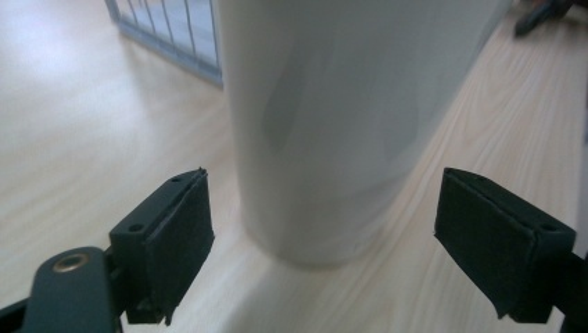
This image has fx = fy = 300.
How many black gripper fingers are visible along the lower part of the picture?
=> Two
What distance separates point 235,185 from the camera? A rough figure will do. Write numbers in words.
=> one hundred eighty millimetres
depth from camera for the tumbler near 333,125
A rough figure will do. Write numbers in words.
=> ninety-three millimetres
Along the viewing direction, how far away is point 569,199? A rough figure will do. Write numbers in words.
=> one hundred ninety-four millimetres
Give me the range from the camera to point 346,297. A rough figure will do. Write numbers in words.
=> one hundred forty-two millimetres
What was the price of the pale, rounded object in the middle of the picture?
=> The photo doesn't show its price, so I can't tell.
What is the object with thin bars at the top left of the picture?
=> A grey rack or basket
